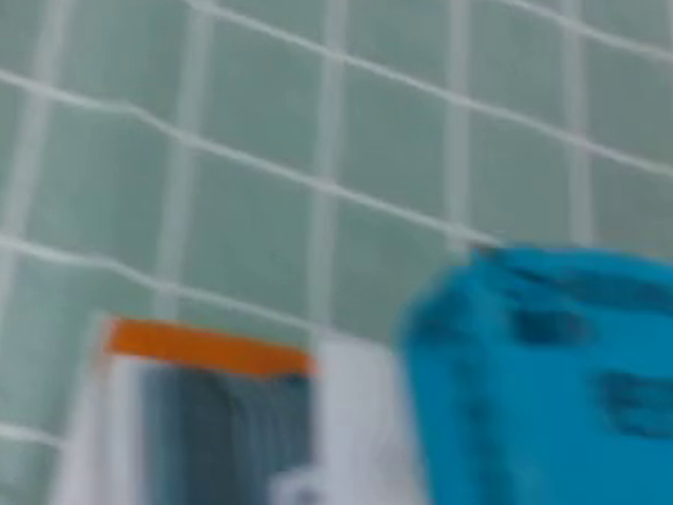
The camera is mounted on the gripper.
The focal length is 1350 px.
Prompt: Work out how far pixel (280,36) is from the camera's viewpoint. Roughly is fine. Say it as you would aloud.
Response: Seventeen inches

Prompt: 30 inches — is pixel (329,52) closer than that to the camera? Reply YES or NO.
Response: YES

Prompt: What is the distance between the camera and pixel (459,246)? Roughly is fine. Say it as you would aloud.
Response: Seventeen inches

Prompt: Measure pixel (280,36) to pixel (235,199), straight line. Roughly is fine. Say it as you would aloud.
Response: Three inches

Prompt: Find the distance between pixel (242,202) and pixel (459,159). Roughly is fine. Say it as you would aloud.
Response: Three inches

